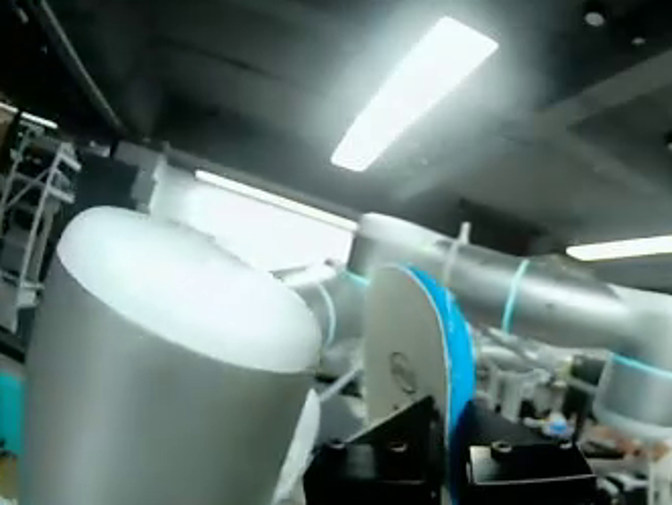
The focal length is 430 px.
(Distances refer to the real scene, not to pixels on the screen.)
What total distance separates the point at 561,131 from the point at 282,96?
241.7 cm

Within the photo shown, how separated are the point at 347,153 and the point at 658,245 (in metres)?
2.906

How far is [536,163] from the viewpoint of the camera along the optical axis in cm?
332.3

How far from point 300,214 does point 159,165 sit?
75.95 inches

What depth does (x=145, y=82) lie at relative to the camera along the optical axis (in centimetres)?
409.9

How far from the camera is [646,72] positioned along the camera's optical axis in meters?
1.654

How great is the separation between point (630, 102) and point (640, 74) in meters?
0.620

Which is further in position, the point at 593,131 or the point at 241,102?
the point at 241,102

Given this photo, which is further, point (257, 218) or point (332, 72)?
point (257, 218)

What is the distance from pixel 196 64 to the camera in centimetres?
359.8

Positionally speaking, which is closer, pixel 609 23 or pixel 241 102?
pixel 609 23

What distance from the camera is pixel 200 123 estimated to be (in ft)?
15.801

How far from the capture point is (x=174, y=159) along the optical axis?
5010mm

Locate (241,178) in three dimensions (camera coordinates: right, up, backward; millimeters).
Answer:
(-1119, 837, -4862)

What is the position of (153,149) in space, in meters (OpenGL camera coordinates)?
(-2.371, 1.249, -5.015)

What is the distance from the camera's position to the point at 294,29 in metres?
2.811

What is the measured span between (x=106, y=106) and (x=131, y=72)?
0.630 meters

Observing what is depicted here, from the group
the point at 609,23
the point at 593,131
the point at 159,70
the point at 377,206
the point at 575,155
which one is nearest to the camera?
the point at 609,23

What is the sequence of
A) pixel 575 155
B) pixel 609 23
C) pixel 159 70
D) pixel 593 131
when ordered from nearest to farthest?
pixel 609 23, pixel 593 131, pixel 575 155, pixel 159 70

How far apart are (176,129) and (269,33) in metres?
2.361

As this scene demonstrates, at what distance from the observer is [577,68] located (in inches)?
83.93

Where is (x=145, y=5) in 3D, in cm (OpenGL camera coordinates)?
(-172.4, 197.2, -290.6)

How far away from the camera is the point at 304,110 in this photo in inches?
151.99
